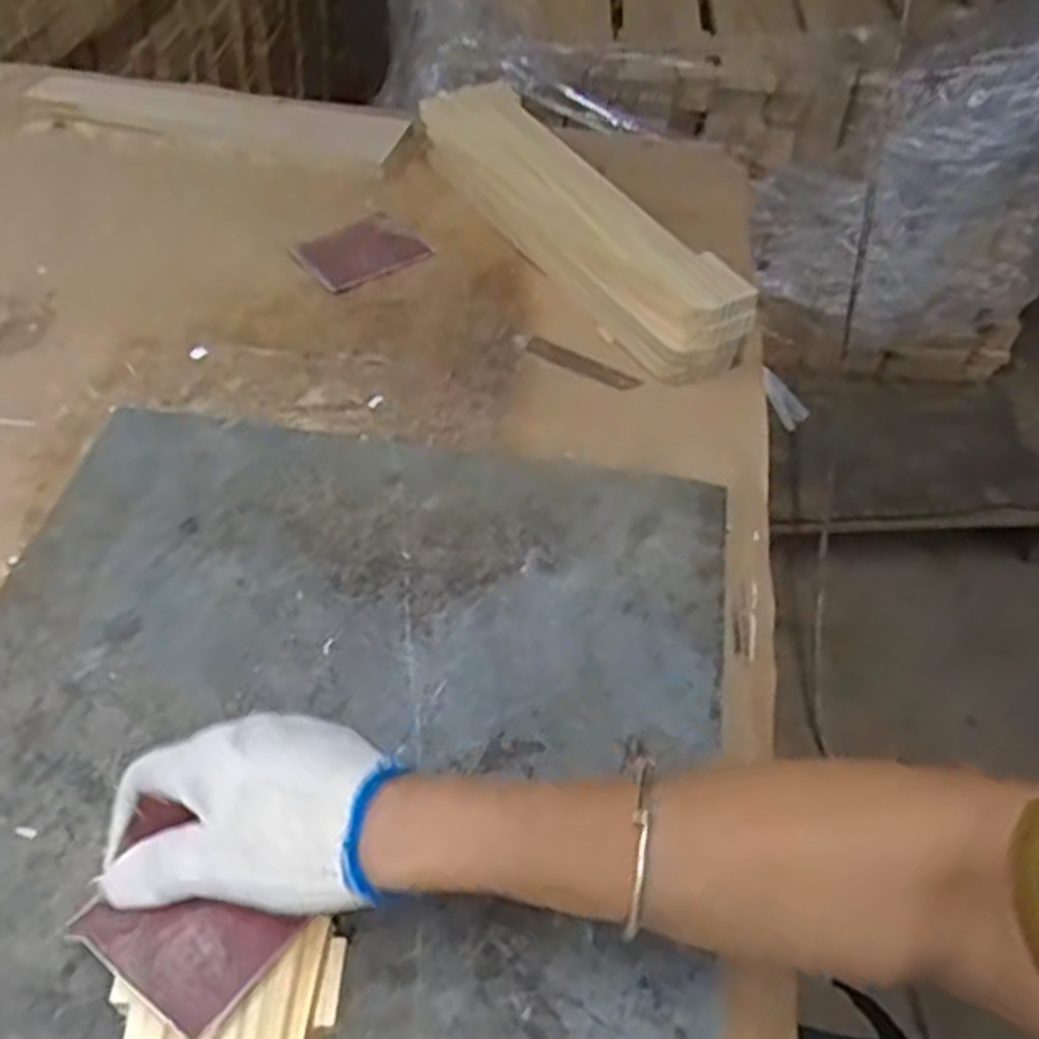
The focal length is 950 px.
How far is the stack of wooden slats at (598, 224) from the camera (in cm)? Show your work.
Endpoints: (425, 99), (734, 358)
Real size ~ 31.0 cm
Apparent size = sqrt((734 - 425)**2 + (358 - 99)**2) = 403 px
Distance from the camera = focal length * real size / apparent size = 950 * 31.0 / 403 = 73.1 cm
